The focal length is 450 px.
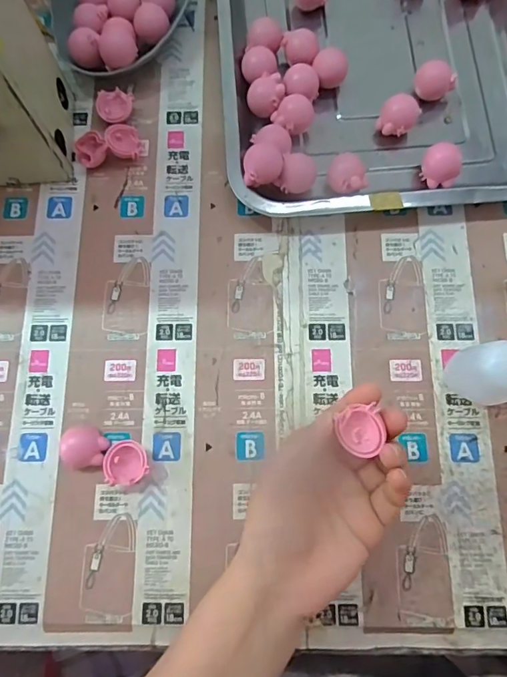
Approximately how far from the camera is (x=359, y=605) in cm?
30.0

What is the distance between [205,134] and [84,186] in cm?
11.0

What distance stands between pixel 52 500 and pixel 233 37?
394 mm

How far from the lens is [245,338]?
34.5 centimetres

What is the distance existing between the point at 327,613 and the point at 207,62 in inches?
17.48

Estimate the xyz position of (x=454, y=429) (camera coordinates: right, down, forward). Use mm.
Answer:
(144, 65, 326)

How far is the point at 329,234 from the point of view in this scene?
0.364m

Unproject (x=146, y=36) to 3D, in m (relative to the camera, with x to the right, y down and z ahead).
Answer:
(-0.090, -0.255, 0.384)

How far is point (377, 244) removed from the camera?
36.2cm

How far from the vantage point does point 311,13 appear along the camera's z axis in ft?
1.362

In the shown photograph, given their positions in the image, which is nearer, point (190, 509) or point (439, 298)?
point (190, 509)

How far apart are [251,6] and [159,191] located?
19.5cm

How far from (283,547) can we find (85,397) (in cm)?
18.0

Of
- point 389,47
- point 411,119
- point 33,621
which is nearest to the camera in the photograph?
point 33,621

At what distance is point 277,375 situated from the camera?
33.8cm

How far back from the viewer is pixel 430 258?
35.7cm

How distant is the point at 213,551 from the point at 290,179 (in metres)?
0.279

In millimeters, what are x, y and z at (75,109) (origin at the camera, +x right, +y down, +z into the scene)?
(-154, -197, 393)

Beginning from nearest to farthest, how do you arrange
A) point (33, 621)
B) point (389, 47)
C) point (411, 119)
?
point (33, 621) → point (411, 119) → point (389, 47)

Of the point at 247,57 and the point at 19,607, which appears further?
the point at 247,57

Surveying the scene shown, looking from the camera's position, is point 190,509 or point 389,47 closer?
point 190,509

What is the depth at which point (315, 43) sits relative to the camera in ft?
1.245

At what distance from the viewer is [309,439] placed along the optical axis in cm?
26.0
